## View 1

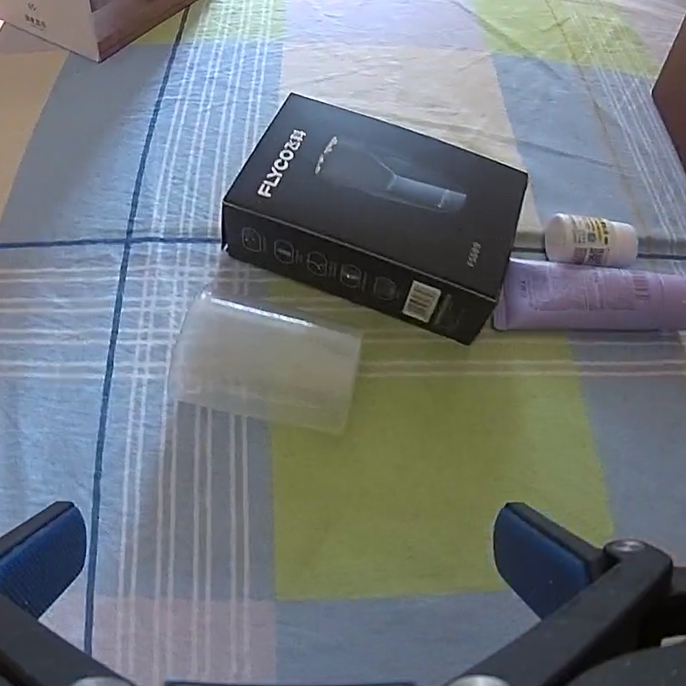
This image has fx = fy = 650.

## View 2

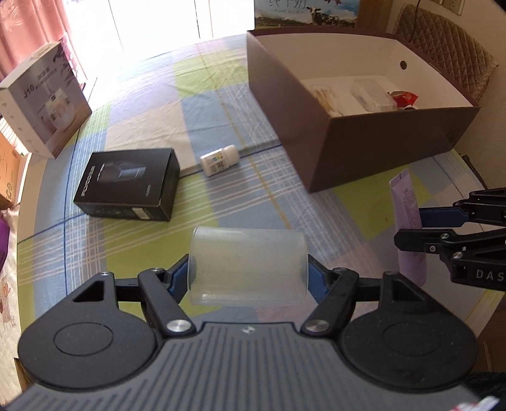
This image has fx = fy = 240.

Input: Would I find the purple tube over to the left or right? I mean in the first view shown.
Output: right
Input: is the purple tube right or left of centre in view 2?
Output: right
